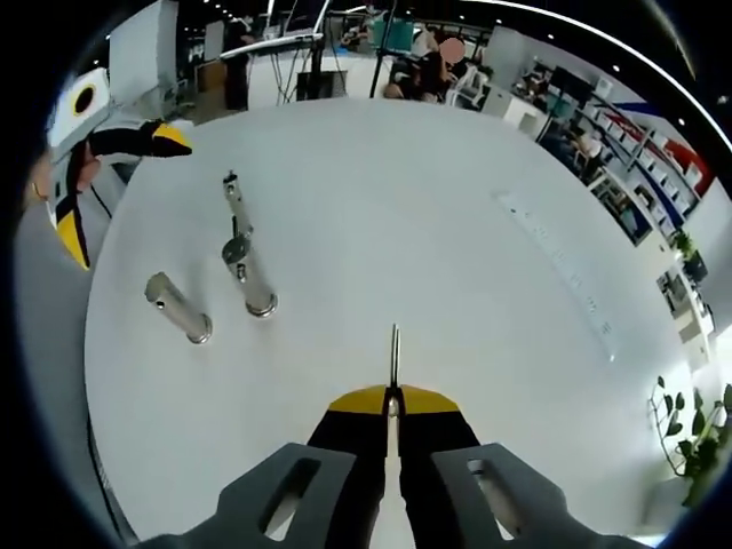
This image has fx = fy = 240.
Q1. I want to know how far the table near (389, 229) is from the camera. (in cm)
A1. 23.7cm

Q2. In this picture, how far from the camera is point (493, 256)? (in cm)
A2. 24.6cm

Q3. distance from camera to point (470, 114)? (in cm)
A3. 61.1cm

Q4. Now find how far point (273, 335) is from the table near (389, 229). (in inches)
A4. 5.8in

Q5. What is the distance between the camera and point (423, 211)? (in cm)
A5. 26.4cm

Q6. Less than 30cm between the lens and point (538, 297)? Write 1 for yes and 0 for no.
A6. 1

